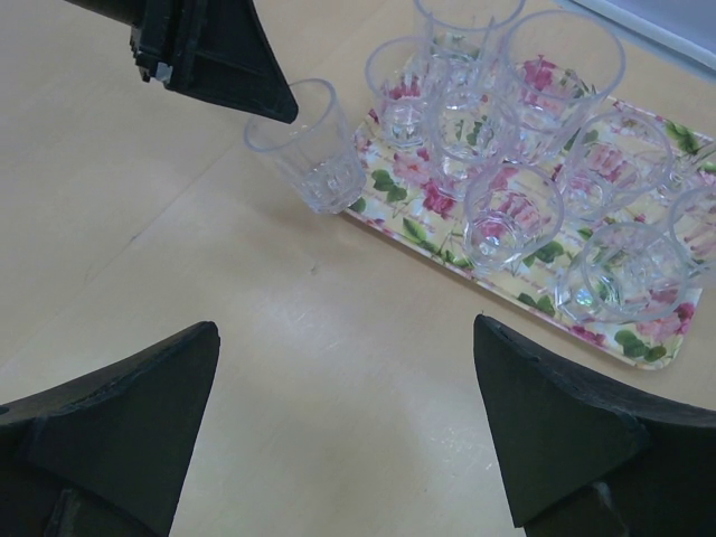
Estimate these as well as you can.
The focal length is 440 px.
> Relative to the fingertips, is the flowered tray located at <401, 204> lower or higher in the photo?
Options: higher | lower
higher
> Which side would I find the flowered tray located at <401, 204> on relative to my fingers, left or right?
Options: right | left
right
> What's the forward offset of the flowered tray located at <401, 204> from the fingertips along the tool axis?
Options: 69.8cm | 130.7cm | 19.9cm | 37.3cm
19.9cm
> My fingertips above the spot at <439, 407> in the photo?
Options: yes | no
yes
